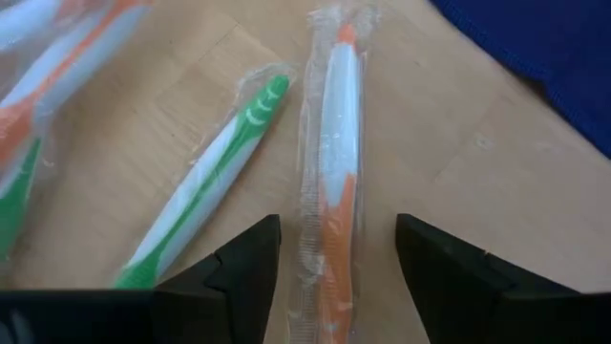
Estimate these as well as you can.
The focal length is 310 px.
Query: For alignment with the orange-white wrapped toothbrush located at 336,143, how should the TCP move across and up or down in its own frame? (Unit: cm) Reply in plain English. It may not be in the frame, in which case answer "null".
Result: Move 0.0 centimeters to the left and 2.8 centimeters up.
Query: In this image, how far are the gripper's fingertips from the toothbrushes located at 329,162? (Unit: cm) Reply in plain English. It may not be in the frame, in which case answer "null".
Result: Approximately 2.2 centimeters.
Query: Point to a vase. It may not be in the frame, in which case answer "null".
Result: null
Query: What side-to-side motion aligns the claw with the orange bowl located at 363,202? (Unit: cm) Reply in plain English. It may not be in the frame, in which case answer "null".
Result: null
